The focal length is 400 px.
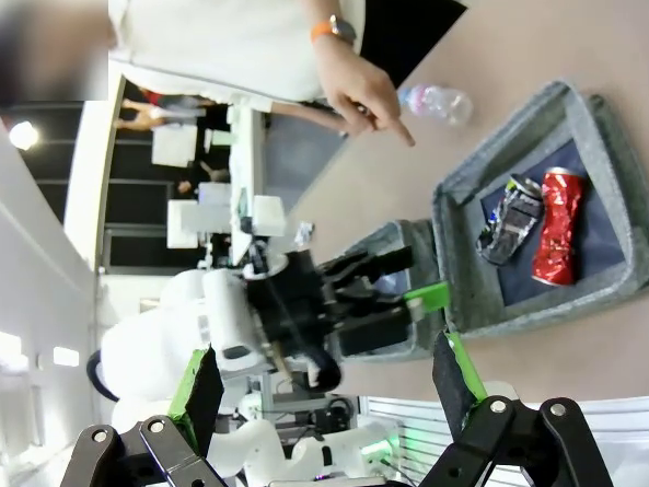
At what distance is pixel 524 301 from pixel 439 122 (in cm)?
33.8

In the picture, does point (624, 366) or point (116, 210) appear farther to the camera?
point (116, 210)

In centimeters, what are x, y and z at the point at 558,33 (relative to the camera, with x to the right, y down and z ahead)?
(30.1, -26.7, 40.1)

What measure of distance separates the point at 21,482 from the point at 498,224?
3.25 meters

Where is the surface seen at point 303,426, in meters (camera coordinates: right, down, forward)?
(-0.138, 1.267, 2.598)

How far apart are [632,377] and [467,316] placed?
245 mm

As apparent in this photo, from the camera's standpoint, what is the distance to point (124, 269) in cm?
598.0

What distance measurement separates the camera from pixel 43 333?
3.05 m

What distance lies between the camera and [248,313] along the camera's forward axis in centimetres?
32.8

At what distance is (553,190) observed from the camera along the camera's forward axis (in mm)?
386

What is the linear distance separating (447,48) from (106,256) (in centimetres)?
651.6

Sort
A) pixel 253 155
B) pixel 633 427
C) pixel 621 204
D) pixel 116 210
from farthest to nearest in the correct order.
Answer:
pixel 116 210 > pixel 253 155 > pixel 633 427 > pixel 621 204

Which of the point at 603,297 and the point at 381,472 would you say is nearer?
the point at 603,297

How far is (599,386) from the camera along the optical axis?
357mm

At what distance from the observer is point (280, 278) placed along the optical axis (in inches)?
13.43

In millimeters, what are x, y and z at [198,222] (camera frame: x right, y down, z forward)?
(-1741, -289, 5394)

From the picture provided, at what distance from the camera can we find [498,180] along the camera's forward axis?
509 millimetres

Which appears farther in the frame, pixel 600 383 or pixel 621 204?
pixel 600 383

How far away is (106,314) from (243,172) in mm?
4745

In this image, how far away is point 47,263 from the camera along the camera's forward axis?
3.35 m

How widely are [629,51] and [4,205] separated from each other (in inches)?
131.29

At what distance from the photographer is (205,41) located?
2.342 feet

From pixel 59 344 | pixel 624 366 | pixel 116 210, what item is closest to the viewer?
pixel 624 366
